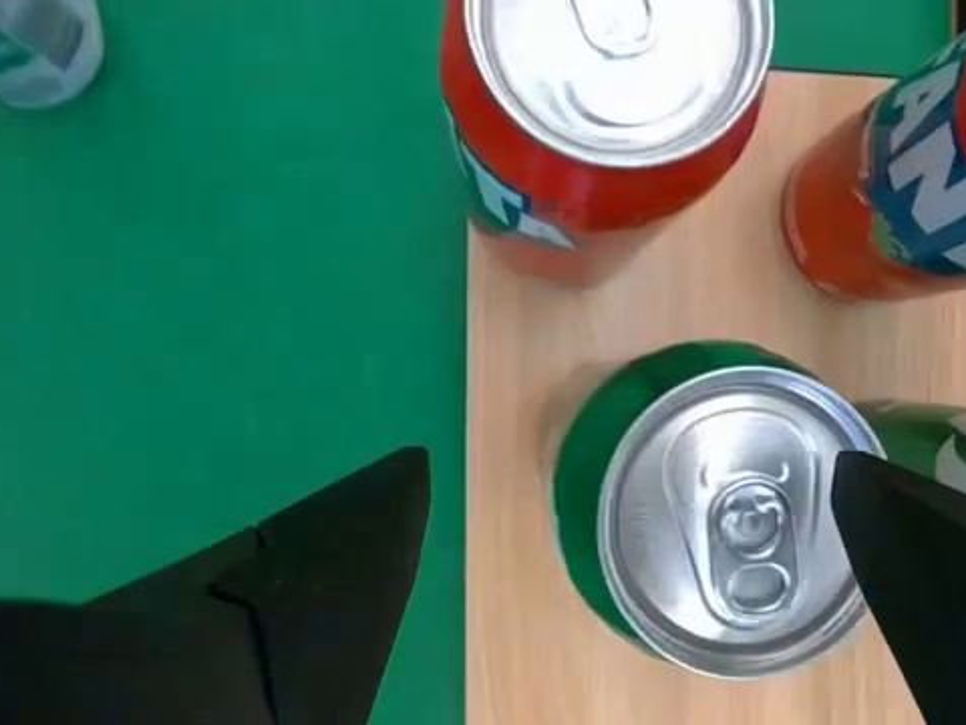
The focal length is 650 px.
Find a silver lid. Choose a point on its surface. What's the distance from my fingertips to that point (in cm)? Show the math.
Where the fingertips would meet: at (640, 478), depth ≈ 10.9 cm
Silver lid: at (620, 77), depth ≈ 11.3 cm
Forward = object depth - fingertip depth = 11.3 - 10.9 = 0.4 cm
Right of the fingertips ≈ -0.3 cm
Down from the fingertips ≈ -6.9 cm
Distance = √(forward² + right² + down²) = √(0.4² + (-0.3)² + (-6.9)²) = 6.9 cm
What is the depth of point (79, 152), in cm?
25.5
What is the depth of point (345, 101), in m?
0.268
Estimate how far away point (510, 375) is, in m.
0.230
